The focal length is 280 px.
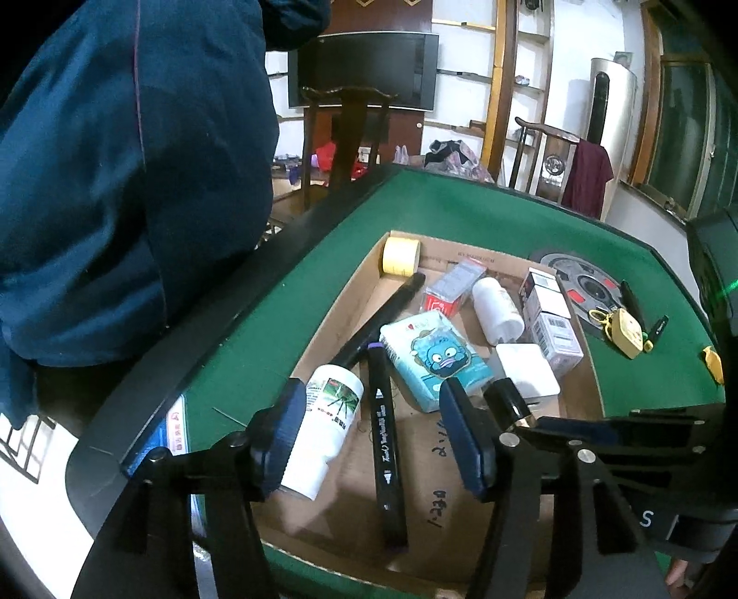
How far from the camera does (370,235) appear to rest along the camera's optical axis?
36.1 centimetres

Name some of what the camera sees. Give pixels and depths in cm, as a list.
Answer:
- black marker [386, 442]: 14.2 cm
- white bottle [324, 433]: 13.6 cm

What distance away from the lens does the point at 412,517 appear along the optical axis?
0.402 feet

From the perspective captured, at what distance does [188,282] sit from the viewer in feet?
0.71

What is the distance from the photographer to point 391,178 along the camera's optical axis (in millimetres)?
583

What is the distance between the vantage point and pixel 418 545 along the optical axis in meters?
0.11

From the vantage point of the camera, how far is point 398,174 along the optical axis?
61.6 cm

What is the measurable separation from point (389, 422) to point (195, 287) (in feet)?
0.68

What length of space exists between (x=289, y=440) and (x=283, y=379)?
0.360 ft

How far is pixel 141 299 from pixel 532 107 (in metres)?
2.37

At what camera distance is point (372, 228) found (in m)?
0.38

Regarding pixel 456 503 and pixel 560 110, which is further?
pixel 560 110

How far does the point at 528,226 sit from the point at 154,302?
56.0 centimetres

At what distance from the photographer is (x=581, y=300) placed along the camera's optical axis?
285 mm

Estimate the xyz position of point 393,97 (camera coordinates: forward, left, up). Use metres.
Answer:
(0.842, -0.097, 0.814)

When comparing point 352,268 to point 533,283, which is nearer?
point 533,283

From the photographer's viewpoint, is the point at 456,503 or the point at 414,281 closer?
the point at 456,503

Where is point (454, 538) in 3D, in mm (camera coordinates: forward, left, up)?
(113, -46, -121)
